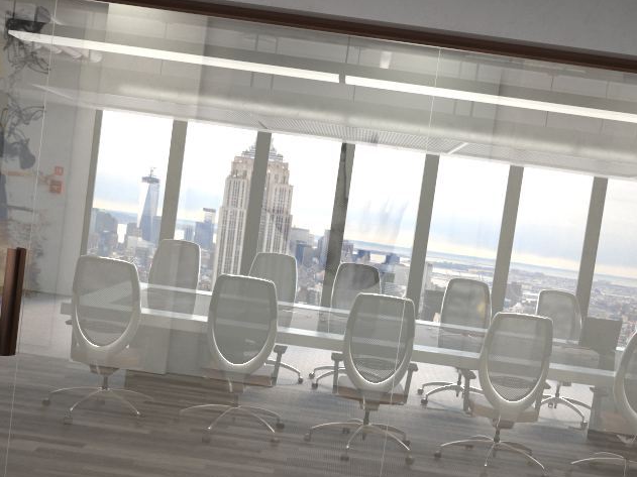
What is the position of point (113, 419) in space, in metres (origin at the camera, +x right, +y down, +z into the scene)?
(-0.85, 0.75, 3.72)

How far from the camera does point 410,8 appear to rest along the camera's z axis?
349 centimetres

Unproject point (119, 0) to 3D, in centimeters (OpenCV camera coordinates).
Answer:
(-79, -95, 363)

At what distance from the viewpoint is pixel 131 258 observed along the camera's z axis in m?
3.69

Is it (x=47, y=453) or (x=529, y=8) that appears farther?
(x=47, y=453)

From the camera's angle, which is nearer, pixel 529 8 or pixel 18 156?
pixel 529 8

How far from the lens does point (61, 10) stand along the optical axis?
3671 millimetres

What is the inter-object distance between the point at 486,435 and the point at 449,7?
68.0 inches

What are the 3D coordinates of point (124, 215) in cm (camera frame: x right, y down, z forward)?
(-79, -9, 369)

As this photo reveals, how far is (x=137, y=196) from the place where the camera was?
368 centimetres

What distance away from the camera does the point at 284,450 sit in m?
3.70

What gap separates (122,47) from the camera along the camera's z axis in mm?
3665

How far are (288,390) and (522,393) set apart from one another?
0.97 m

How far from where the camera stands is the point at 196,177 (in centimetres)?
367

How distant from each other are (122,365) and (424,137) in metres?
1.55

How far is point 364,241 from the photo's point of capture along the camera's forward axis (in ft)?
12.0

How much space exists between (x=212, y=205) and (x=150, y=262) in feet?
1.14

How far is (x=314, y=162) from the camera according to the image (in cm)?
365

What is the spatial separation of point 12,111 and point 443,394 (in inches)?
82.9

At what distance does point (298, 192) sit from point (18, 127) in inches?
45.8
